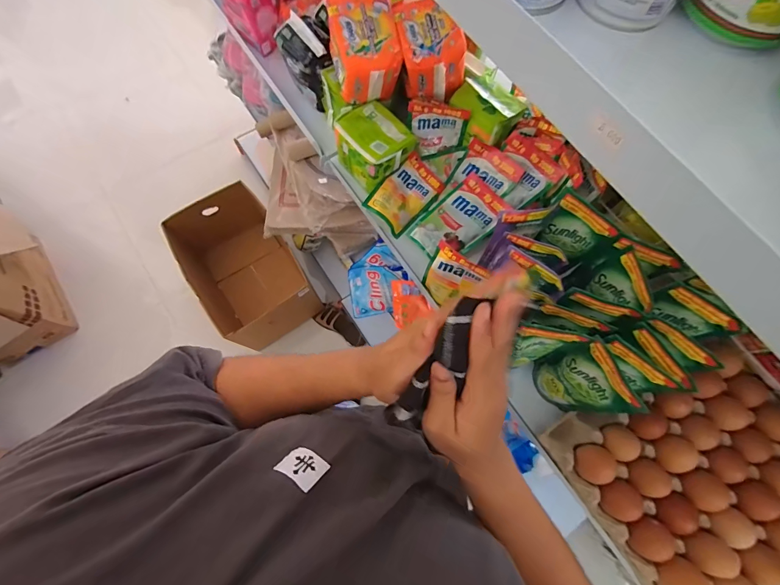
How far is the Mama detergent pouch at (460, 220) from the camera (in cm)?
55.6
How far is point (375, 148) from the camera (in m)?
0.52
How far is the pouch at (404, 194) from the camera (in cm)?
57.5
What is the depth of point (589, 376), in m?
0.43
